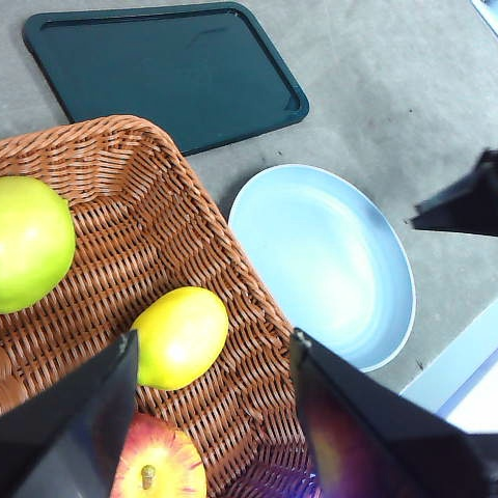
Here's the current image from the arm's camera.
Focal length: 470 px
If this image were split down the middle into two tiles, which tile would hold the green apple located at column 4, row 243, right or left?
left

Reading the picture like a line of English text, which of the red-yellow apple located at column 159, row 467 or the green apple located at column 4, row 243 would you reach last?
the red-yellow apple

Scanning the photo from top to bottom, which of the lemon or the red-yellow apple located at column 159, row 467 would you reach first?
the lemon

